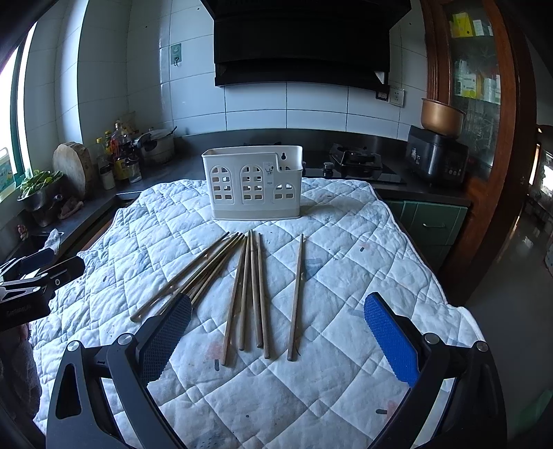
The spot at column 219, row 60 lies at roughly 0.755m from the camera.
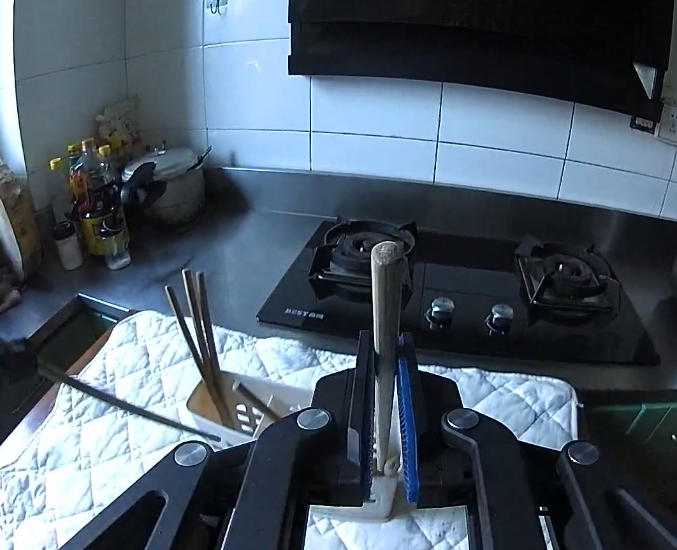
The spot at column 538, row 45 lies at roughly 0.652m from the camera.
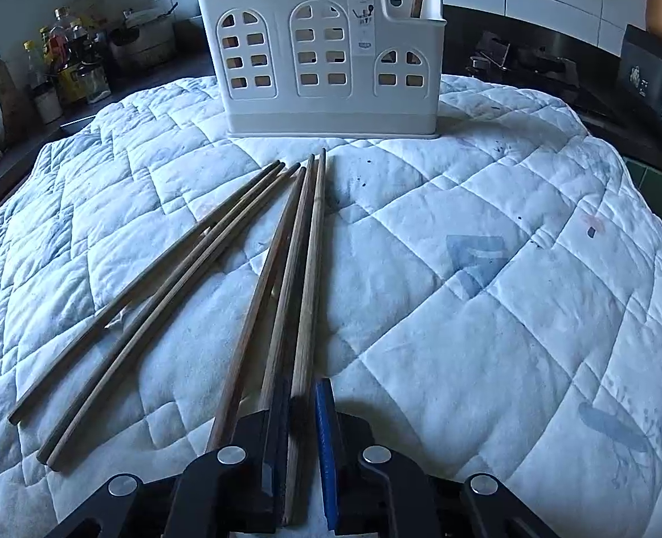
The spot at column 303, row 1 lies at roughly 0.203m from the camera.
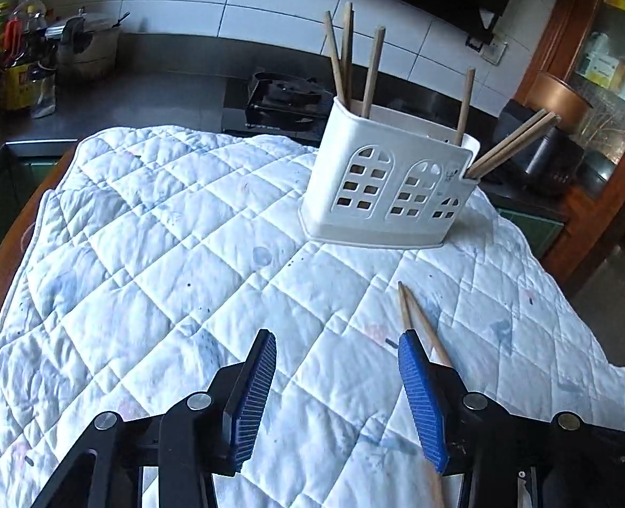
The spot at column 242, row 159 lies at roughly 0.449m from the camera.
